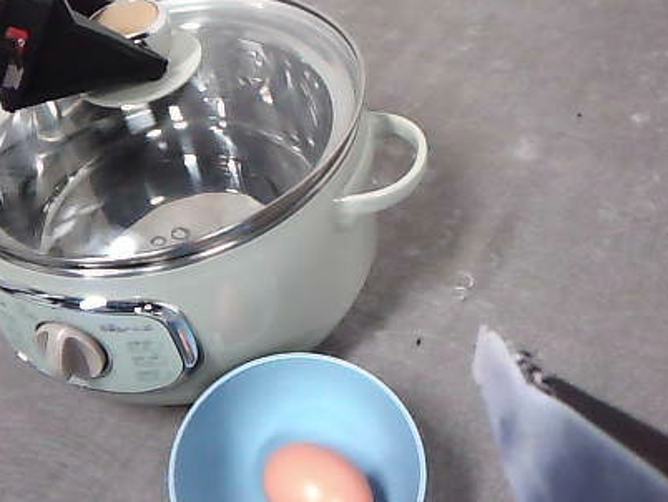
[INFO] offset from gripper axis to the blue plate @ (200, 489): 0.018 m to the left and 0.187 m down
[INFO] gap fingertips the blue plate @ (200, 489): 0.262 m
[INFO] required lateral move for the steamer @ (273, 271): right
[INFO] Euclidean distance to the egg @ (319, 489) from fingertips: 0.251 m
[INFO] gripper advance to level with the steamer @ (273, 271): 0.218 m
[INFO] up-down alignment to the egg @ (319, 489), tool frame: 0.178 m down
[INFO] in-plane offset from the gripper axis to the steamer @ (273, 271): 0.018 m to the right and 0.084 m down
